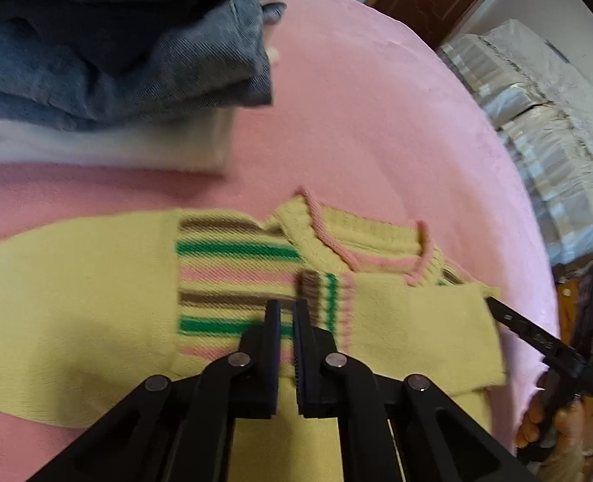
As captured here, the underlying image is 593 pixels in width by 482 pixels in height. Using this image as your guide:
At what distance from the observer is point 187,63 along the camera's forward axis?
0.085 m

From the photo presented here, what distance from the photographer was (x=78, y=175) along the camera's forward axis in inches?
5.08

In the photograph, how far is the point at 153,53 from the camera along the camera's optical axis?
8.1 centimetres

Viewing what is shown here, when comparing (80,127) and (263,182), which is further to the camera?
(263,182)

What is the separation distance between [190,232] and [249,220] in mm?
35

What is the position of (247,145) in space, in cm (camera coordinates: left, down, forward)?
(3.8, -7.4, 19.5)

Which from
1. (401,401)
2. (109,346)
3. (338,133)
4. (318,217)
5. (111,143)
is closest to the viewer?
(401,401)

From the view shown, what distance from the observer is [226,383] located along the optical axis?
63 mm

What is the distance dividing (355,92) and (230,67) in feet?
0.848

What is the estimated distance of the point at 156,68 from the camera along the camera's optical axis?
84 millimetres

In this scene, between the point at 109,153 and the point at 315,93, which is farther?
the point at 315,93

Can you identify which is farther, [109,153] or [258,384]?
[109,153]

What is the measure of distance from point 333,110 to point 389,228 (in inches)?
5.77

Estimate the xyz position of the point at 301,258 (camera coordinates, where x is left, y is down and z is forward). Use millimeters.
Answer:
(-3, 10, 152)

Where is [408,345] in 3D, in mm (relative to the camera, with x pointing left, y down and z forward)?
(-77, 71, 160)

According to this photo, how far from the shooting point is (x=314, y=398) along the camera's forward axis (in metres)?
0.064

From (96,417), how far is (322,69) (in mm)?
405

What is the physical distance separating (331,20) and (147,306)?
675 millimetres

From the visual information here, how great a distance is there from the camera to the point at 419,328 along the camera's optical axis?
16.9 cm

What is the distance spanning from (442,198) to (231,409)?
299 mm

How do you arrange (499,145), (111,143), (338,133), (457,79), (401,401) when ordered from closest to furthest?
(401,401) < (111,143) < (338,133) < (499,145) < (457,79)

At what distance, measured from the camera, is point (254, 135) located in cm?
20.2

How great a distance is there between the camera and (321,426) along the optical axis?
0.119 meters
